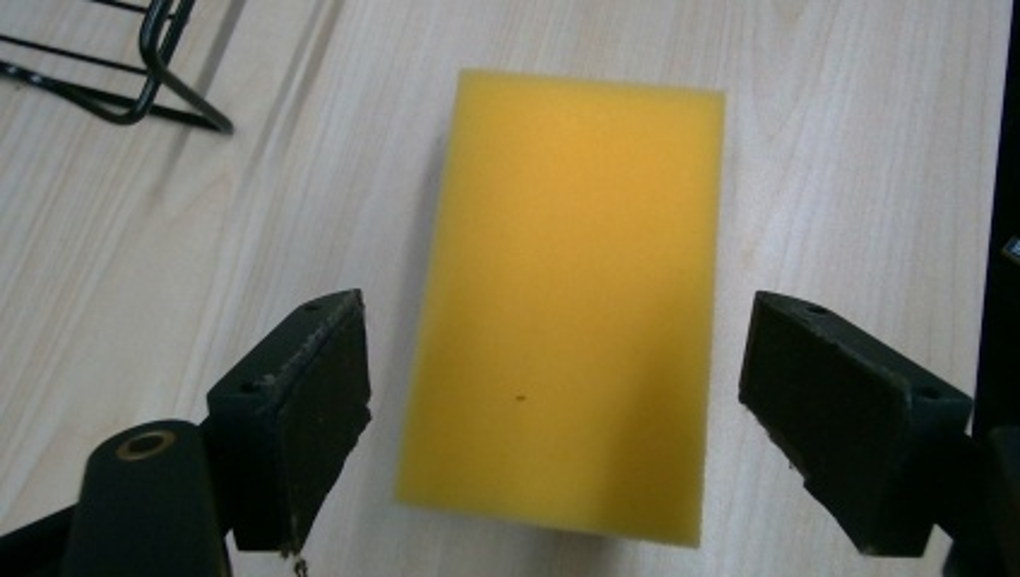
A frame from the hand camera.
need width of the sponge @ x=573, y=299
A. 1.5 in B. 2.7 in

B.

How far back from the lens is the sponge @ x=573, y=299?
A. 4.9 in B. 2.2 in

A.

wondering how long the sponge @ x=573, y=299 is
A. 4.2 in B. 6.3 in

A.

